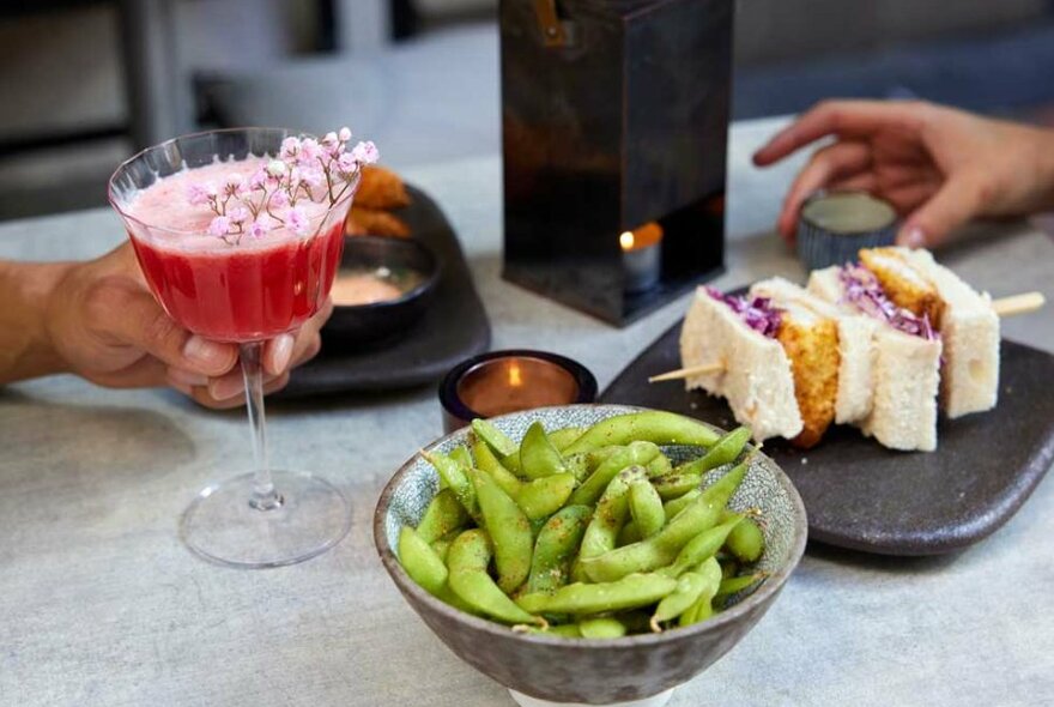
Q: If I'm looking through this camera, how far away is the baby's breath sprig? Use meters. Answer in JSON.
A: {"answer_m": 0.734}
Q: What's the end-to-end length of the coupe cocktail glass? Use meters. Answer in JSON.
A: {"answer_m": 0.160}
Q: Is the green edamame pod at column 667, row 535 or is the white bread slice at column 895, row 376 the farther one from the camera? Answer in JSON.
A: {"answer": "white bread slice"}
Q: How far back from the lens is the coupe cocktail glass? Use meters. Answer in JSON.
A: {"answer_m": 0.753}
